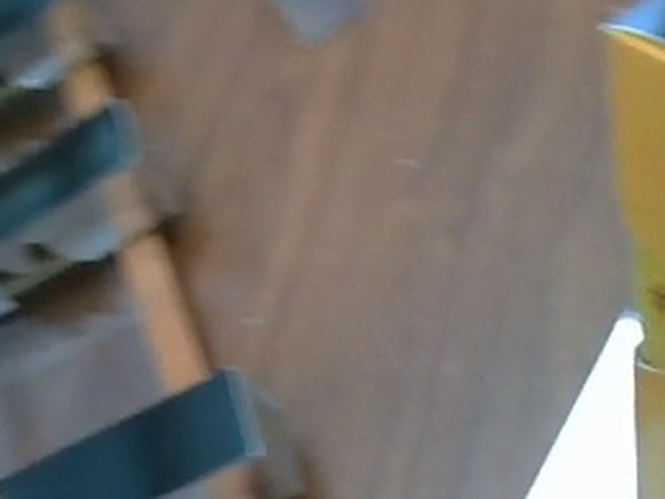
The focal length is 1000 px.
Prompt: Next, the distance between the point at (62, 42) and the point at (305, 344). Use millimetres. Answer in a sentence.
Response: Going straight from the point at (62, 42) to the point at (305, 344) covers 223 mm.

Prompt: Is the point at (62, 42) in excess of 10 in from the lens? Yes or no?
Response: yes

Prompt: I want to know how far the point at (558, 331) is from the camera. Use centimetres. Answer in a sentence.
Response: The z-distance from the camera to the point at (558, 331) is 42.3 cm.

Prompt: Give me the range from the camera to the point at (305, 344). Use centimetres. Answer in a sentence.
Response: From the viewpoint of this photo, the point at (305, 344) is 46.2 cm away.

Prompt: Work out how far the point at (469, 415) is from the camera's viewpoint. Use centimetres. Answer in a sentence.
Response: Seen from the camera, the point at (469, 415) lies at a depth of 41.8 cm.

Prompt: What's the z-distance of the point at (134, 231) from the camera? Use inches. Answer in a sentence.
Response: Looking through the camera, the point at (134, 231) is about 19.2 in away.

